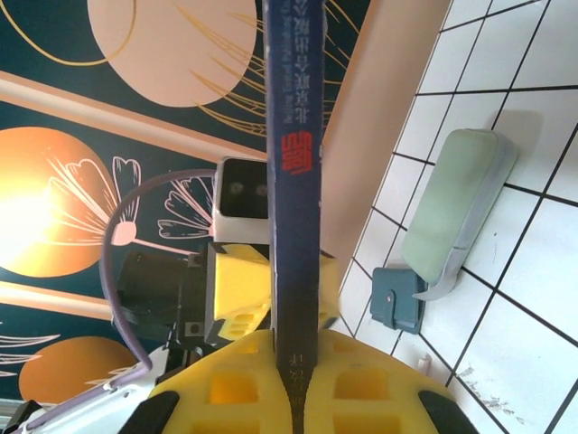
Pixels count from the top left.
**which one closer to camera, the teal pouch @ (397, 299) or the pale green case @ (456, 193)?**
The pale green case is closer.

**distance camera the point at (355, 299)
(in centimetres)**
Roughly 61.5cm.

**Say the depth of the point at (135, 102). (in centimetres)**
57.3cm.

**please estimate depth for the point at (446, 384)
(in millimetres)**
Somewhere near 380mm.

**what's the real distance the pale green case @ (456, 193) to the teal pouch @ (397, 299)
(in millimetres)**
Close to 166mm.

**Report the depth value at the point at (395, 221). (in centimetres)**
Close to 55.5cm.

